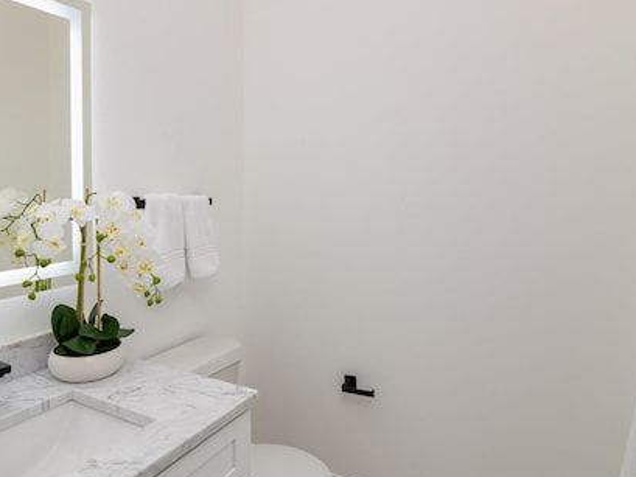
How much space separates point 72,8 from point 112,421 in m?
1.08

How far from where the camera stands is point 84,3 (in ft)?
3.93

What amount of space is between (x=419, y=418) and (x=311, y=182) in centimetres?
94

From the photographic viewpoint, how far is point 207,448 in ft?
3.19

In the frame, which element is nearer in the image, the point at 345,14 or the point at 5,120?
the point at 5,120

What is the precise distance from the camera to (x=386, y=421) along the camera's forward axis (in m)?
1.78

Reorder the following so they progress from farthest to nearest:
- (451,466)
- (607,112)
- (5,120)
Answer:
1. (451,466)
2. (607,112)
3. (5,120)

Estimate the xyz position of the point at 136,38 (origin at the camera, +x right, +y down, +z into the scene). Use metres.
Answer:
(-0.58, -0.64, 1.38)

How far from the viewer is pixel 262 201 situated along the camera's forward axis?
6.34 ft

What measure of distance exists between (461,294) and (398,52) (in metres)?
0.87

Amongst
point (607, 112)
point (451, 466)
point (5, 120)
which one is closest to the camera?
point (5, 120)

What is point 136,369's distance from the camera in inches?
47.9

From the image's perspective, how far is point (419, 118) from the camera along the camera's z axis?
1.63m

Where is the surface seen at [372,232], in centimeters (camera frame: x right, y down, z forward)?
(19, -3, 174)

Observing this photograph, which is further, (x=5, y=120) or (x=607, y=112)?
(x=607, y=112)

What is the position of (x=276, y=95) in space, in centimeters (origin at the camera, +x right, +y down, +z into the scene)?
(-18, -59, 185)

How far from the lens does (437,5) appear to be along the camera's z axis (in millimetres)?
1563

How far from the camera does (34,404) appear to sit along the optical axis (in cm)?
99

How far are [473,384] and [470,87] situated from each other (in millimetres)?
984

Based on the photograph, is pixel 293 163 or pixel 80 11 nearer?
pixel 80 11

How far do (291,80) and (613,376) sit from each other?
145 centimetres

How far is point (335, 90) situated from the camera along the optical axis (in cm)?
174

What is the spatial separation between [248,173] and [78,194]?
2.73ft
